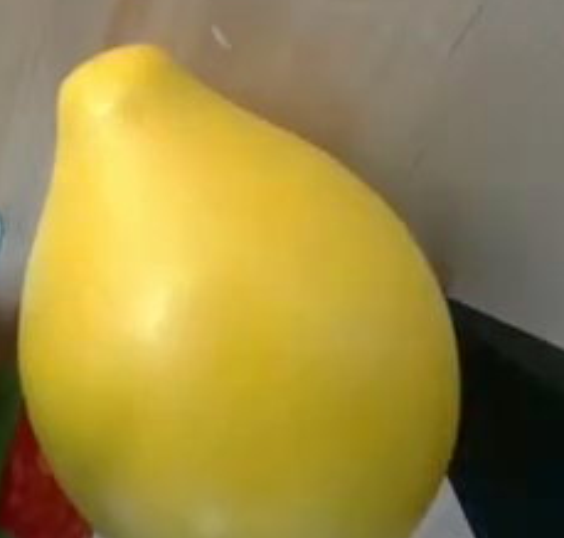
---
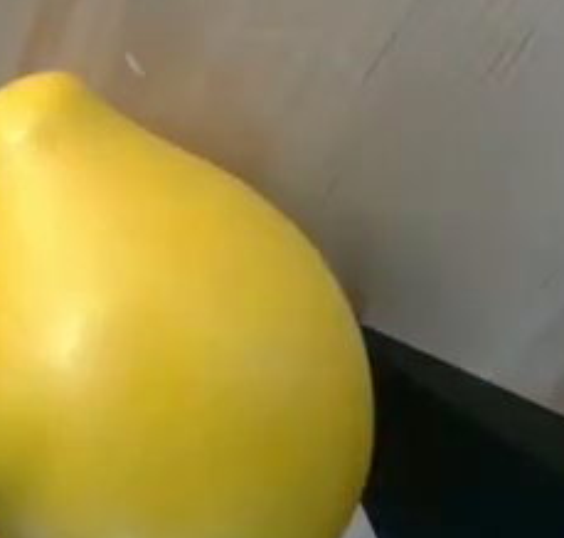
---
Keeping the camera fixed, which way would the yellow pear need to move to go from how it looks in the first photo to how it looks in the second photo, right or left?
Left.
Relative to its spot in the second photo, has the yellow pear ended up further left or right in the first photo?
Right.
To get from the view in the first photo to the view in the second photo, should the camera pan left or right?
Right.
